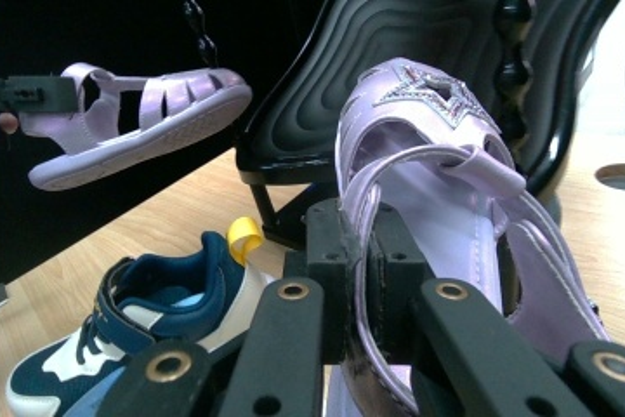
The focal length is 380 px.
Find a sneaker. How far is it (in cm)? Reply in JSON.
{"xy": [198, 306], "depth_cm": 24.5}
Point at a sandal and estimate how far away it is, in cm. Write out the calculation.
Position in the image: (197, 99)
Edge pixels: (44, 137), (228, 70)
Span in pixels = sqrt((228 - 44)^2 + (137 - 70)^2) = 196 px
Real span ≈ 13.9 cm
Depth = focal length * real span / span in pixels = 380 * 13.9 / 196 = 26.9 cm
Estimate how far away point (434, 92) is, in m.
0.128
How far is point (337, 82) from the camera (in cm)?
36.1
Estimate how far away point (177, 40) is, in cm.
110.1
